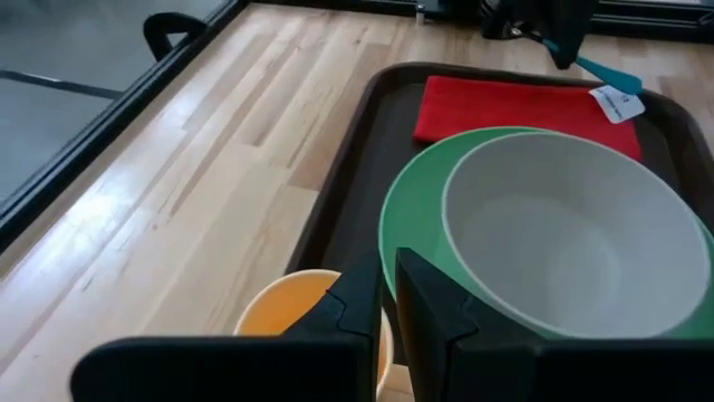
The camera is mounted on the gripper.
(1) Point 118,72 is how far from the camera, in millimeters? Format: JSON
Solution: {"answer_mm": 2123}
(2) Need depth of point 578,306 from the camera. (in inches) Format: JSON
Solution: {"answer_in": 10.8}
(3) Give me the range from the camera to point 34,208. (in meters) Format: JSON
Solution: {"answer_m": 0.367}
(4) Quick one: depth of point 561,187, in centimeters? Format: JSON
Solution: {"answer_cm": 31.5}
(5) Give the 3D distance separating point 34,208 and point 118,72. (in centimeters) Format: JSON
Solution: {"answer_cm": 221.4}
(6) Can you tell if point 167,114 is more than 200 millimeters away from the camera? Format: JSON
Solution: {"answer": true}
